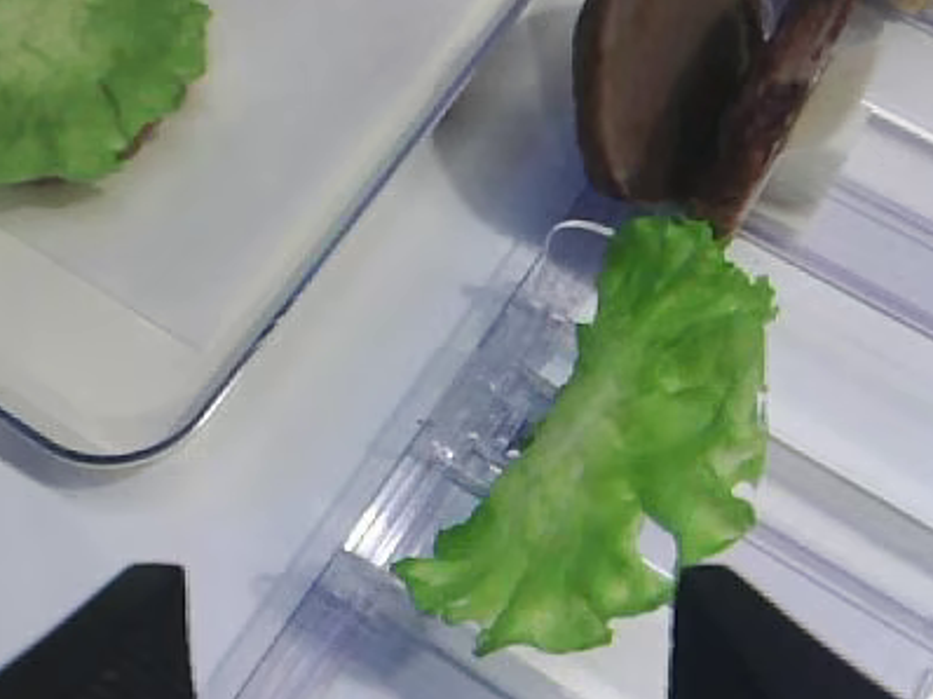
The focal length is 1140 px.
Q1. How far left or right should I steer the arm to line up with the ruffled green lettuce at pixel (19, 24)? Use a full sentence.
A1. Laterally, the ruffled green lettuce at pixel (19, 24) lies away from the gripper tips by 12.7 cm to the left.

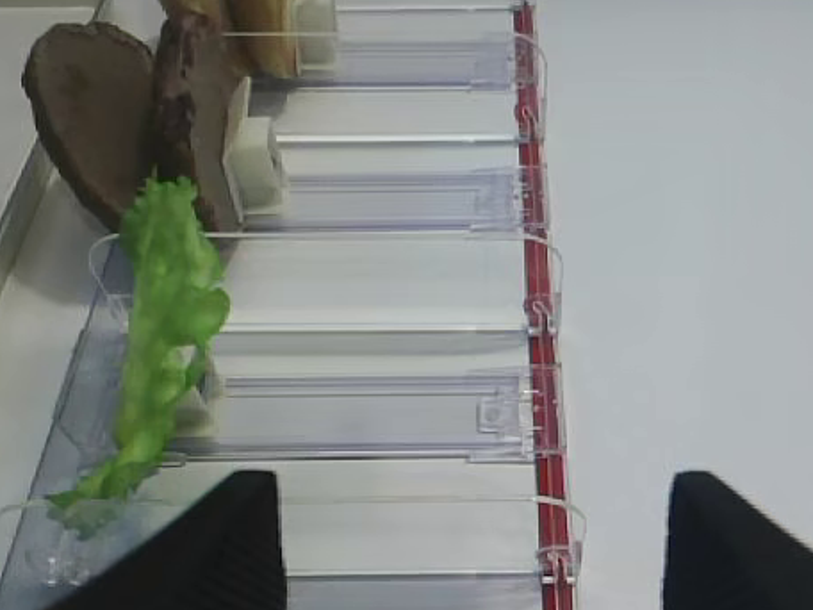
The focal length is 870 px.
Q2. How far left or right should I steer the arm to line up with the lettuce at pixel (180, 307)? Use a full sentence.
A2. Laterally, the lettuce at pixel (180, 307) lies away from the gripper tips by 8.4 cm to the left.

